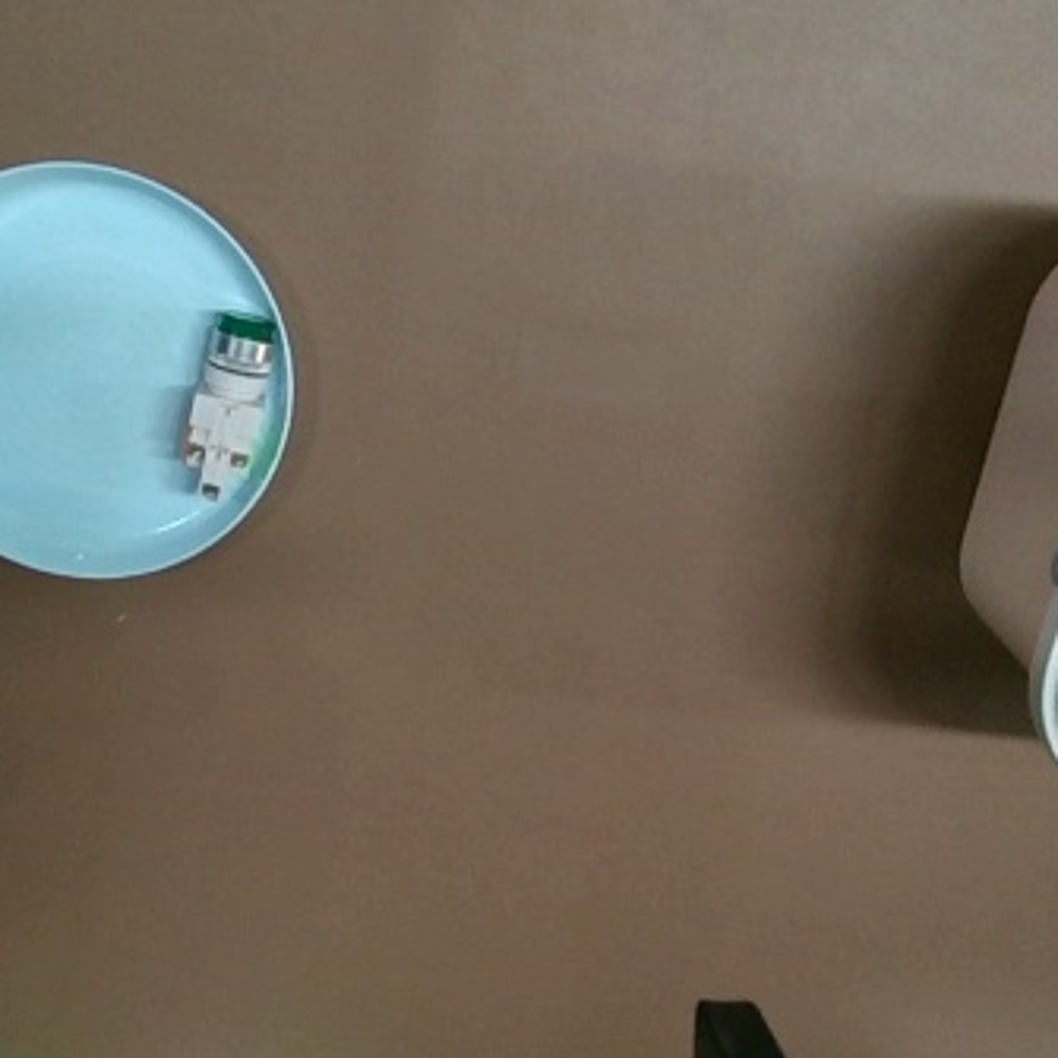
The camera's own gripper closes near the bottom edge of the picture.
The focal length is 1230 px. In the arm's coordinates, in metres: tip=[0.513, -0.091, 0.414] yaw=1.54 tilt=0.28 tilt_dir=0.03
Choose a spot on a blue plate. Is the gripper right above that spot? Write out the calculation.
Blue plate: pixel (45, 307)
Spot straight below the gripper: (375, 381)
Gap right in the picture ≈ -0.144 m
Gap up in the picture ≈ 0.037 m
Picture right, in the arm's axes = (cos(yaw), sin(yaw)) = (cos(1.54), sin(1.54)) = (0.031, 1.000)
Picture up, in the arm's axes = (-sin(yaw), cos(yaw)) = (-1.000, 0.031)
Move = gap right * picture right + gap up * picture up = -0.144 * (0.031, 1.000) + 0.037 * (-1.000, 0.031) = (-0.041, -0.143) m
Goal = tip + move = (0.513, -0.091) + (-0.041, -0.143) = (0.472, -0.234) m
Distance to move = sqrt((-0.041)^2 + (-0.143)^2) = 0.149 m
Lined up (within 0.02 m)? 0.149 >= 0.02, so no
